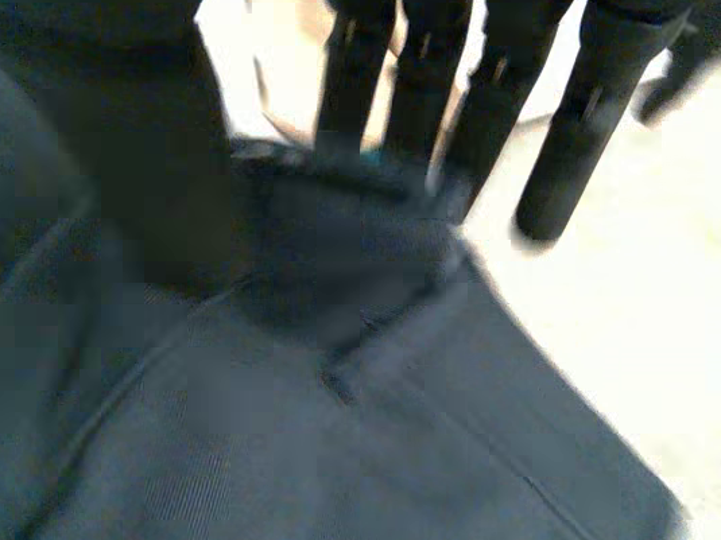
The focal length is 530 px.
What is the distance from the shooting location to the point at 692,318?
63.6 centimetres

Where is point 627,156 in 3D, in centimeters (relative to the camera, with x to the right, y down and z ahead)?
(39.4, -16.7, 78.7)

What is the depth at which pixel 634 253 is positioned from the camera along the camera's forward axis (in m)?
0.71

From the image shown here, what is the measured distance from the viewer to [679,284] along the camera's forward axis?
26.05 inches

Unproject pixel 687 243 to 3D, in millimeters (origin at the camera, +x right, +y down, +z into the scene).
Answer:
(423, -35, 685)

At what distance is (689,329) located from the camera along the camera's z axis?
632mm

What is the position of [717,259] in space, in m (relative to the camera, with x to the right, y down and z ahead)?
(0.445, -0.013, 0.660)

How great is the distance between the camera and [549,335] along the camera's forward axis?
698 mm

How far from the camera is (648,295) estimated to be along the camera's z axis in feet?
2.20

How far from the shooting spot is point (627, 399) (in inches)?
24.41

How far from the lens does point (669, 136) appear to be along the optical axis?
777 mm

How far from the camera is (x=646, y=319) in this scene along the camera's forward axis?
2.157ft
